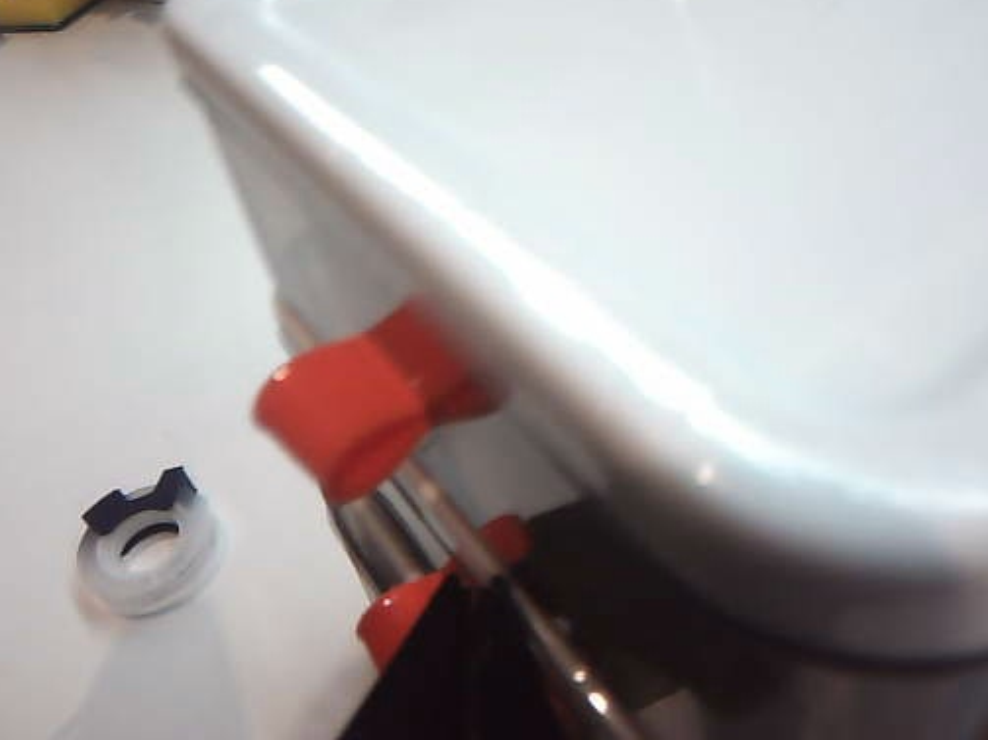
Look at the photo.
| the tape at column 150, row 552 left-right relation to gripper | Left. |
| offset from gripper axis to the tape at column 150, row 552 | Left 156 millimetres, down 198 millimetres. |
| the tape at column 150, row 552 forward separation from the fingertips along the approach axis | 176 millimetres. |
